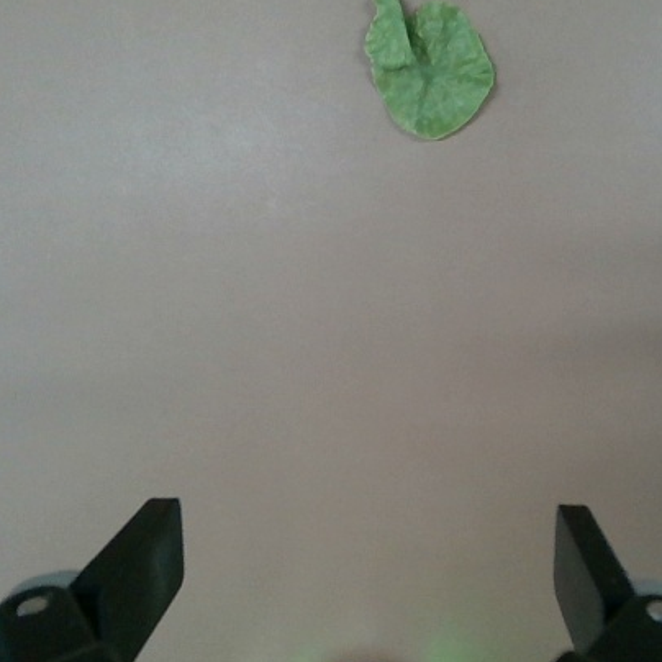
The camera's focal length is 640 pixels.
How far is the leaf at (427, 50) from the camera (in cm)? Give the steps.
Real span: about 9.9 cm
Edge pixels: (372, 76), (473, 29)
Span in the image = sqrt((473 - 372)^2 + (76 - 29)^2) = 111 px
Depth = focal length * real span / span in the image = 640 * 9.9 / 111 = 57.1 cm
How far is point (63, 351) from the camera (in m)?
0.646
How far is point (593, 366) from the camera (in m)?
0.618
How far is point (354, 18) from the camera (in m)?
0.571
